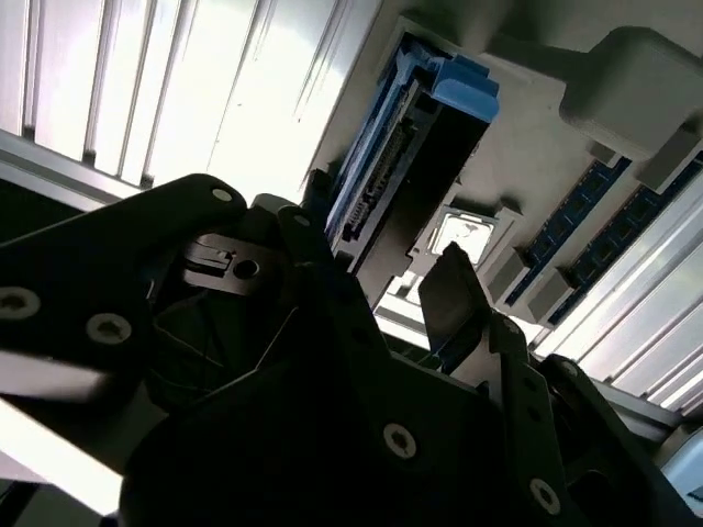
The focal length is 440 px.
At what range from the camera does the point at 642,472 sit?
9.0cm

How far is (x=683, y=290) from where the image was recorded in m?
0.318

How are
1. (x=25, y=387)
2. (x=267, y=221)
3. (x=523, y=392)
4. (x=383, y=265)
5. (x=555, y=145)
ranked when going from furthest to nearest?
(x=555, y=145)
(x=383, y=265)
(x=267, y=221)
(x=523, y=392)
(x=25, y=387)

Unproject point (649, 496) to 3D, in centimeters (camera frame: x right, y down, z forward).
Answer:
(6.0, 4.7, 8.6)

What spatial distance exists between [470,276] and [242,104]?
0.642 ft

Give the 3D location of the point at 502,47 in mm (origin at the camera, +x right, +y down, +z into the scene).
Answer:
(78, -109, 220)

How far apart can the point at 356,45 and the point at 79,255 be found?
221 mm

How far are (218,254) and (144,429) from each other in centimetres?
4.4

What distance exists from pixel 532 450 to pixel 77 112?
314 mm

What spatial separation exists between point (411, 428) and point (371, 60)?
23.0 centimetres

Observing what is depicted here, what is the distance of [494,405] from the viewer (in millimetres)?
88

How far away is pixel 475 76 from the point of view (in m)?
0.106

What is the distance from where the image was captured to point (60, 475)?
0.061 metres

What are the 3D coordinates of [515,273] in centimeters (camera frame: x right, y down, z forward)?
(10.9, 0.8, 28.7)

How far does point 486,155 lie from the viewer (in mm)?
269

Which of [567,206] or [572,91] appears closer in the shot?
[572,91]

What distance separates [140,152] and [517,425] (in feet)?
0.942

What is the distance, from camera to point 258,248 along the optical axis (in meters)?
0.105

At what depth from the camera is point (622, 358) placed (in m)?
0.354

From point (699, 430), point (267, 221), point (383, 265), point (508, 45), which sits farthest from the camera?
point (699, 430)

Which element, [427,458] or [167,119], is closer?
[427,458]

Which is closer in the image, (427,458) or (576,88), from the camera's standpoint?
(427,458)

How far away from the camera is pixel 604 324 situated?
0.338 metres
